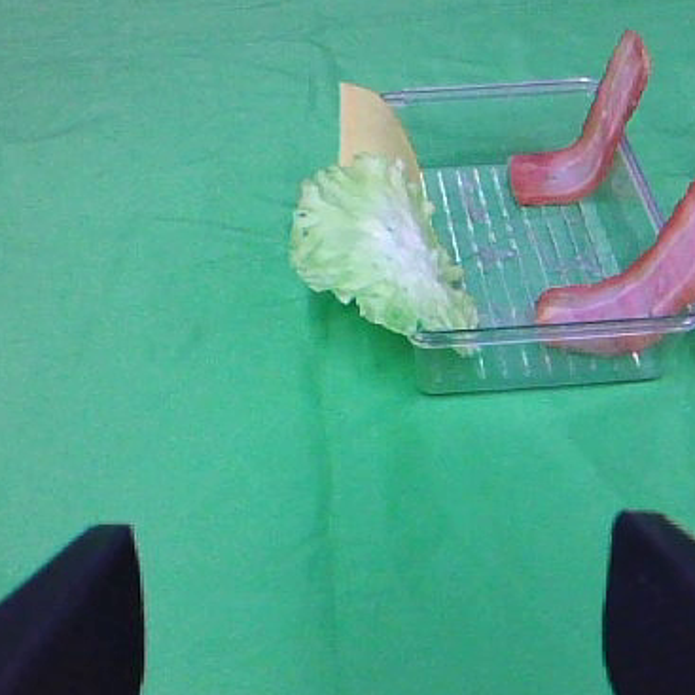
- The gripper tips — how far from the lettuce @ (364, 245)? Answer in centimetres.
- around 32.4 cm
